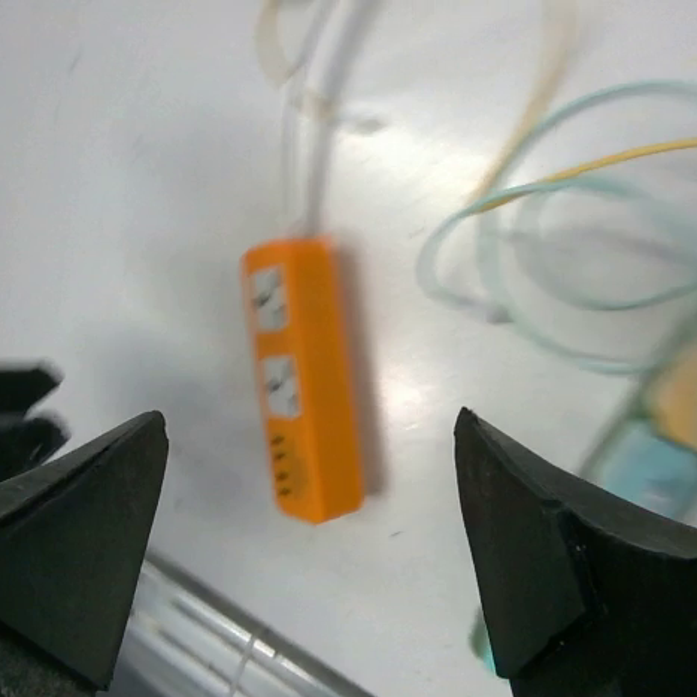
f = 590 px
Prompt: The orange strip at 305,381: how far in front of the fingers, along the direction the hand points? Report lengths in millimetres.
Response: Approx. 111 millimetres.

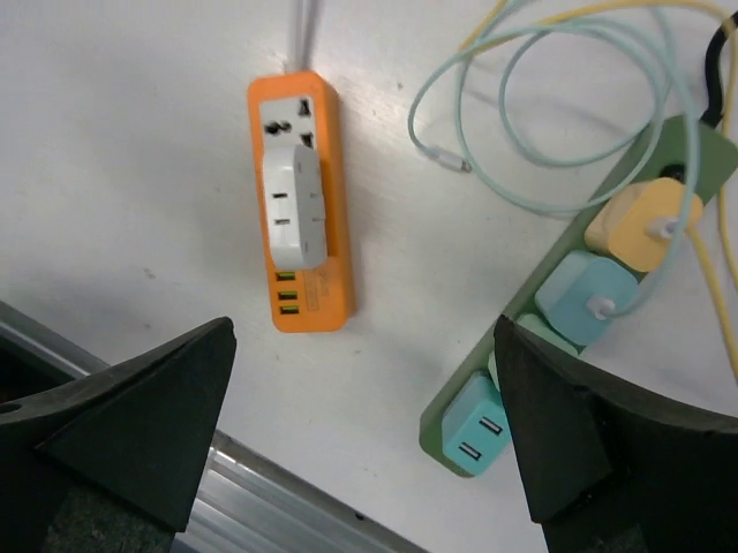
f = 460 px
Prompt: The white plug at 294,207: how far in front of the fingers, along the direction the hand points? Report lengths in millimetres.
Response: Approx. 83 millimetres.

